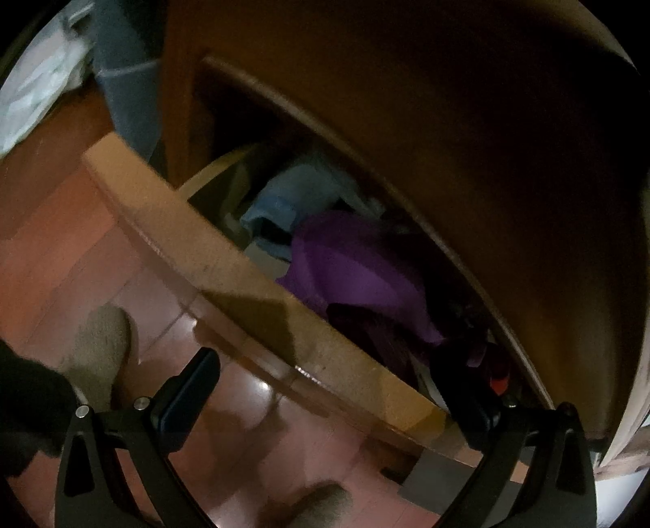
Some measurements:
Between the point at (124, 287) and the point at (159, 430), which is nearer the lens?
the point at (159, 430)
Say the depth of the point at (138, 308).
123 mm
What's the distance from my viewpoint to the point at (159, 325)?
127 mm
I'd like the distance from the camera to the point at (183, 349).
130 mm
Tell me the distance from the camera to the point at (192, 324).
136 mm
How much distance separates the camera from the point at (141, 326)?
122 mm
